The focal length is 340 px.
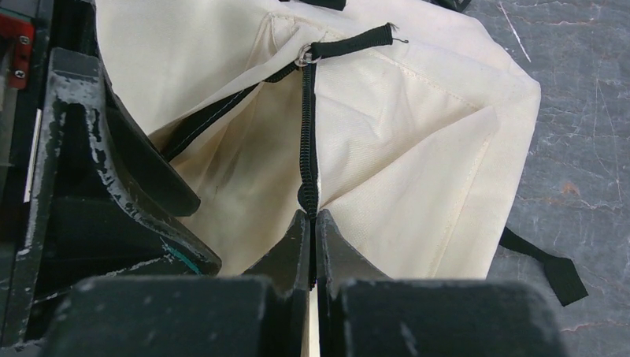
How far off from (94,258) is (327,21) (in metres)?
0.18

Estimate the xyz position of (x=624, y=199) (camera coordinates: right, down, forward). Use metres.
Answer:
(0.311, 0.021, 0.338)

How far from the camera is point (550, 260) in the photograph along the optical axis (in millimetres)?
322

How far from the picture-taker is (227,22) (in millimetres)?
216

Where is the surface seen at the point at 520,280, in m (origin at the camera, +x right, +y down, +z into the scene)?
(0.196, 0.097, 0.320)

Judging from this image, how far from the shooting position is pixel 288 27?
213 millimetres

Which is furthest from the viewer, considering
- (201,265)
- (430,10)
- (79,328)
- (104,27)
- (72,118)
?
(430,10)

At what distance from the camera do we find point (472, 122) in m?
0.23

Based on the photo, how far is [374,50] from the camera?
0.23m

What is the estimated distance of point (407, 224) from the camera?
221 mm

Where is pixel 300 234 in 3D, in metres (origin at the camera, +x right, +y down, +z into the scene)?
(-0.005, 0.018, 0.112)

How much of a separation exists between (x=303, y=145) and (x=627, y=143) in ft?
1.24

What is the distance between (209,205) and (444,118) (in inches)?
6.80

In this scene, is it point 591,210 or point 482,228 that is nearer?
point 482,228

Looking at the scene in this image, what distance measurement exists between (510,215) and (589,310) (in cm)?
11.9

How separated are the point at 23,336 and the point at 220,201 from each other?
0.13 metres

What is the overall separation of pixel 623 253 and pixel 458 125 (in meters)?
0.26

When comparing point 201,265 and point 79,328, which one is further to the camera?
point 201,265

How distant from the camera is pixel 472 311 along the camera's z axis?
0.106ft

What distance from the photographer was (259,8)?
21.3 cm

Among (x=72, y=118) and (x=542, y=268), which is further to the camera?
(x=542, y=268)

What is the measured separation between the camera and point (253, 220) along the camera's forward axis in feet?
0.75

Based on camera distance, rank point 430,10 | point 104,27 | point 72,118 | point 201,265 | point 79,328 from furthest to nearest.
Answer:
point 430,10, point 104,27, point 201,265, point 72,118, point 79,328
